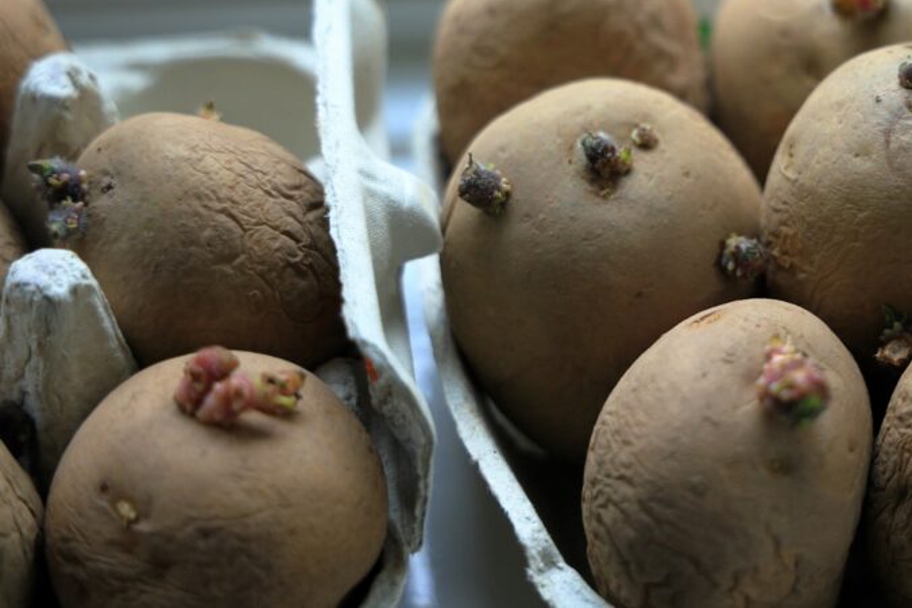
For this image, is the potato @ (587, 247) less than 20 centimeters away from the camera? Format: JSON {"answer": false}
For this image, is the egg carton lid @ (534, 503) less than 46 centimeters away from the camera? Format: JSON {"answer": true}
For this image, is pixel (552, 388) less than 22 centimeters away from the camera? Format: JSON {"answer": false}
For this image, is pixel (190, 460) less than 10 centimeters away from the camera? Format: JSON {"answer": false}
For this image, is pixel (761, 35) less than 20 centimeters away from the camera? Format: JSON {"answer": false}
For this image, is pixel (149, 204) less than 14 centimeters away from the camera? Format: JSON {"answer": false}
